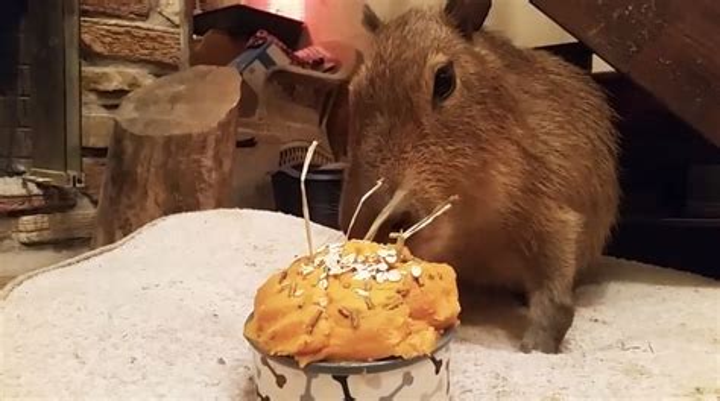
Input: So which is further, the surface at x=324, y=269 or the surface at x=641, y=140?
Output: Of the surface at x=324, y=269 and the surface at x=641, y=140, the one with the larger depth is the surface at x=641, y=140.
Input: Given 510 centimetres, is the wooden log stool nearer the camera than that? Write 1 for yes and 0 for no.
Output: 1
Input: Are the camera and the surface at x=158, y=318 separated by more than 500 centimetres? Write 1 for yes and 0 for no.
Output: 0
